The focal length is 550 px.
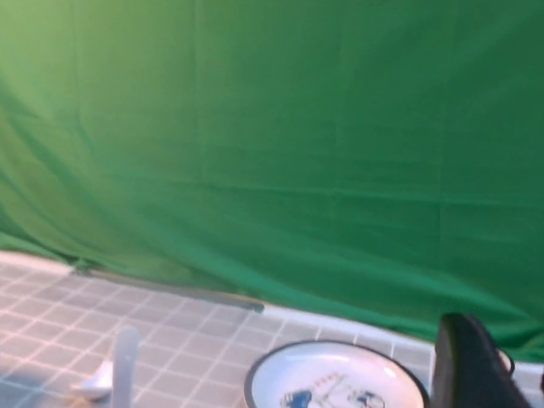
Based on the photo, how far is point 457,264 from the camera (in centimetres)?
67.1

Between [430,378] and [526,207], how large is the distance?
22.8 cm

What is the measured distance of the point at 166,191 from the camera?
78.0 cm

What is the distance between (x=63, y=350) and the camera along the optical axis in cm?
62.1

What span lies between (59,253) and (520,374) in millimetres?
670

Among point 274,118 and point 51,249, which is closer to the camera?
point 274,118

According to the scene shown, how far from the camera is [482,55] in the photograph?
599 millimetres

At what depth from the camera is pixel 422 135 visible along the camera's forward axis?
64.3 cm

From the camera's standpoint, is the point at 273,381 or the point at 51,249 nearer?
the point at 273,381

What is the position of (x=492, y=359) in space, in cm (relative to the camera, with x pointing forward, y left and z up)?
(8.8, -3.6, -2.6)

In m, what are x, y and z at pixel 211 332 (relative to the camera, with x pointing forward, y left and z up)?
(0.676, 0.074, -0.157)

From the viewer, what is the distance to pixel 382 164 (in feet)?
2.195

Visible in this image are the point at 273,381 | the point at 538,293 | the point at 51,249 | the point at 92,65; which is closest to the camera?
the point at 273,381

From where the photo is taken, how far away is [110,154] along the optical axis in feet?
2.605

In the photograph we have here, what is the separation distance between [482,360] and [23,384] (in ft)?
1.882

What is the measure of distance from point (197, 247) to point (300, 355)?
0.791 ft

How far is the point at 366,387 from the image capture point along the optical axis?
57.6cm
